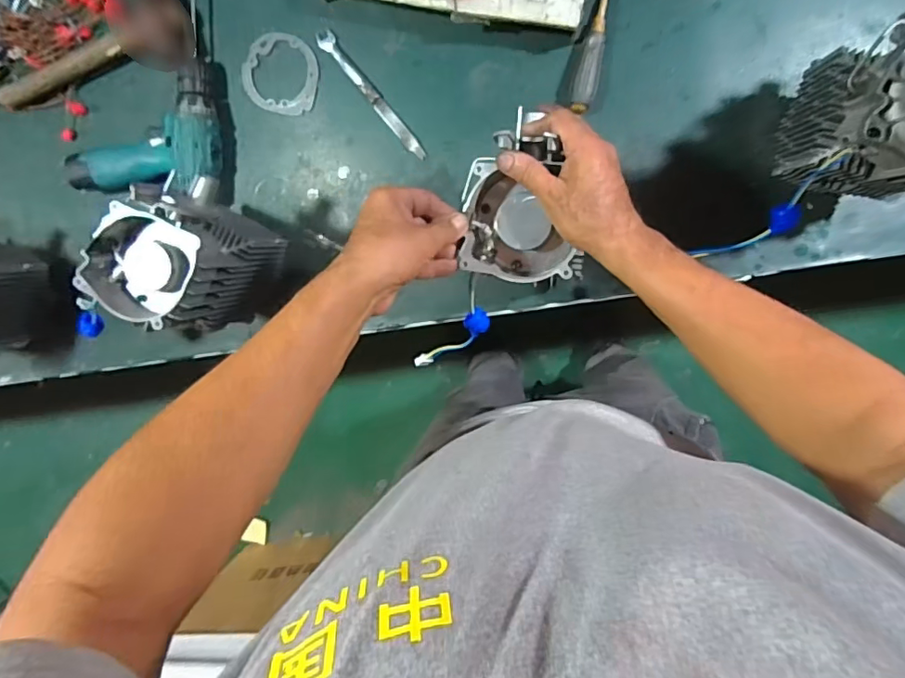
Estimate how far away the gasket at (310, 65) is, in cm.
70.6
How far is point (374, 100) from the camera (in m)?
0.694
